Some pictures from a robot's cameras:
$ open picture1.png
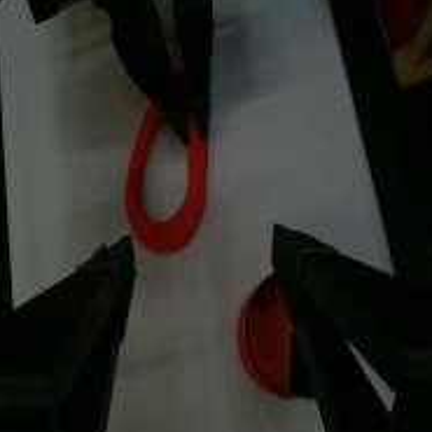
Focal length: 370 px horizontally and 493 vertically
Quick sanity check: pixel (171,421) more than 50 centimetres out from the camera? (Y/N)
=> N.
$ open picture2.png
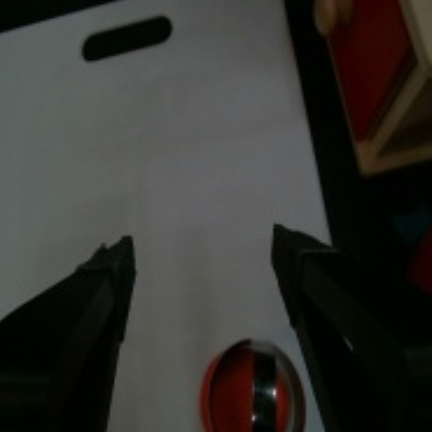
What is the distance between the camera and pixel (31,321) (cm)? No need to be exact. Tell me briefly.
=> In camera coordinates, pixel (31,321) has a depth of 8 centimetres.
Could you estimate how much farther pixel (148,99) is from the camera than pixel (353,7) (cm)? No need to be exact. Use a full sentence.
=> Along the optical axis, pixel (148,99) lies beyond pixel (353,7) by 5 centimetres.
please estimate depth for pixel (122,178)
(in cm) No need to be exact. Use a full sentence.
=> In this image, the depth of pixel (122,178) is roughly 26 centimetres.
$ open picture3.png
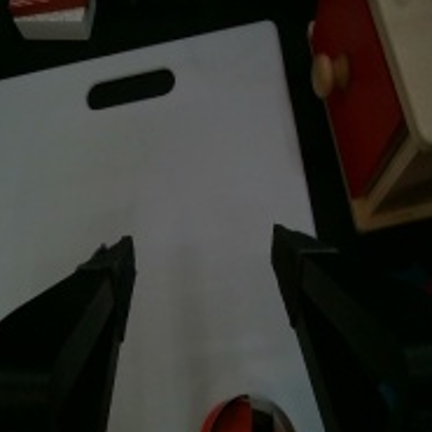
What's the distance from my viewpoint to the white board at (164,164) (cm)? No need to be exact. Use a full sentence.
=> The white board at (164,164) lies at roughly 28 centimetres from the camera.
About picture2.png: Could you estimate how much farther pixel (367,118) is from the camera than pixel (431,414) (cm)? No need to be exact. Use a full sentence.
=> Subtracting the depth of pixel (431,414) from that of pixel (367,118) gives 16 centimetres.
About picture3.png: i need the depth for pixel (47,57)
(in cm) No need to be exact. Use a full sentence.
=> Relative to the camera, pixel (47,57) sits at a depth of 31 centimetres.
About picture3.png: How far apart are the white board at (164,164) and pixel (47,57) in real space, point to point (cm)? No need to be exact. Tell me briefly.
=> Straight-line distance, the white board at (164,164) to pixel (47,57): 14 centimetres.
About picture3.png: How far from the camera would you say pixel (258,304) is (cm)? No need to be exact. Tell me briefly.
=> The picture puts pixel (258,304) at a depth of 25 centimetres.
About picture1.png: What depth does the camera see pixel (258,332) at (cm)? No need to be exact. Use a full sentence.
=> From where the picture was taken, pixel (258,332) is about 23 centimetres away.
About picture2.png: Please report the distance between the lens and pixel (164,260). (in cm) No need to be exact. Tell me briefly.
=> The distance between the lens and pixel (164,260) is 25 centimetres.
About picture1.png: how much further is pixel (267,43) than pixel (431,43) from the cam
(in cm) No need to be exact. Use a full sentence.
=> Along the optical axis, pixel (267,43) is offset behind pixel (431,43) by 4 centimetres.
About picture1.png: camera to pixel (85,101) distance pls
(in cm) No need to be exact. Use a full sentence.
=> The estimated depth of pixel (85,101) from the camera is 27 centimetres.
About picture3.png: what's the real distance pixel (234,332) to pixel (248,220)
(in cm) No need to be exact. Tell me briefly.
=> Pixel (234,332) and pixel (248,220) sit about 6 centimetres from each other.
